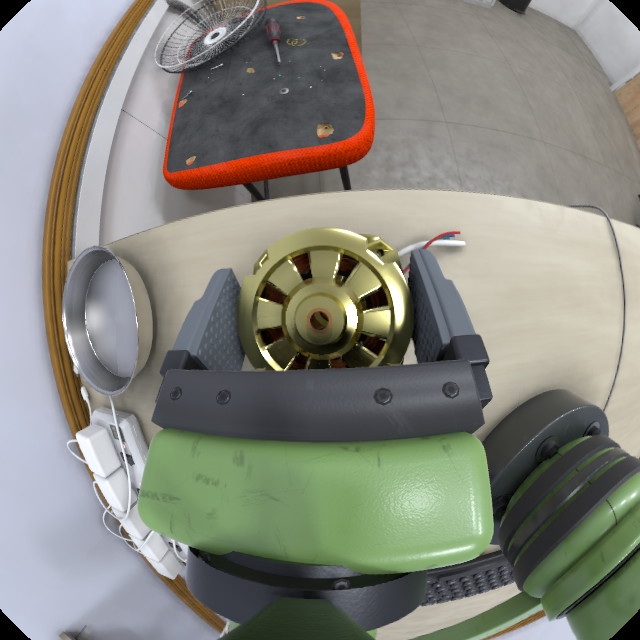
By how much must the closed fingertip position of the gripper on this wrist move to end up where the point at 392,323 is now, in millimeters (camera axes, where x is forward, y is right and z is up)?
(-18, 31, -19)

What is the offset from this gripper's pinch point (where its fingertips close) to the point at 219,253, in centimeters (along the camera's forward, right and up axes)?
(7.2, -8.6, 3.9)

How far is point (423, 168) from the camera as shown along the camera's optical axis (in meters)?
0.895

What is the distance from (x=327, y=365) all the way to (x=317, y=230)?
6.2 cm

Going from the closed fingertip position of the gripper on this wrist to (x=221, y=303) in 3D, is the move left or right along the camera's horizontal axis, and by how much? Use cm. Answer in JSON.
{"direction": "left", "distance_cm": 4.6}

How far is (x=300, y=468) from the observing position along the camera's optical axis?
0.052 meters

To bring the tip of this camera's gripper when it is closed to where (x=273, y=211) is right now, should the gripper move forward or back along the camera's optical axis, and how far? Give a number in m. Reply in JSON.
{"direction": "forward", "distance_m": 0.062}

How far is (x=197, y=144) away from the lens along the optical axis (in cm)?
36.1

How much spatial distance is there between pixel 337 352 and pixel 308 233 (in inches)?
2.17

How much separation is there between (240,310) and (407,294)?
0.078m

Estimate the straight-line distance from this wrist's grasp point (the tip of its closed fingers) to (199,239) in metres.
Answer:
0.140

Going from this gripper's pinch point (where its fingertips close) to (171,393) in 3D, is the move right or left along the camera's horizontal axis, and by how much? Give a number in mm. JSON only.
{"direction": "left", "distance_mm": 48}

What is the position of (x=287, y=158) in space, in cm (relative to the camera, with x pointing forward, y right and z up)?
(34.8, -5.0, 25.1)

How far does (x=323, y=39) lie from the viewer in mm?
301

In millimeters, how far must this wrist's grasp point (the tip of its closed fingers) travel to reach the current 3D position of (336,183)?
985

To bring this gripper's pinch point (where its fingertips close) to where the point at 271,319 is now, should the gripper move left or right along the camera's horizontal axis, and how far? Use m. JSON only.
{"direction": "left", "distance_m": 0.024}

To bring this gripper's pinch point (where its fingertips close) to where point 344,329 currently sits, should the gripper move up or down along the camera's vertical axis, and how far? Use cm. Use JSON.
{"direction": "down", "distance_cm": 2.1}

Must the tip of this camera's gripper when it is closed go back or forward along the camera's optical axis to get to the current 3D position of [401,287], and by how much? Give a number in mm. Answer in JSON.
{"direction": "back", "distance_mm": 21}

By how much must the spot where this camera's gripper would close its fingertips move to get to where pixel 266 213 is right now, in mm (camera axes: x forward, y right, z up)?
(63, -44, 68)

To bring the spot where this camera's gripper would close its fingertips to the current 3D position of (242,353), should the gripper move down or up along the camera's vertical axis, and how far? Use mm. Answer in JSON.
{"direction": "down", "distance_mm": 34}
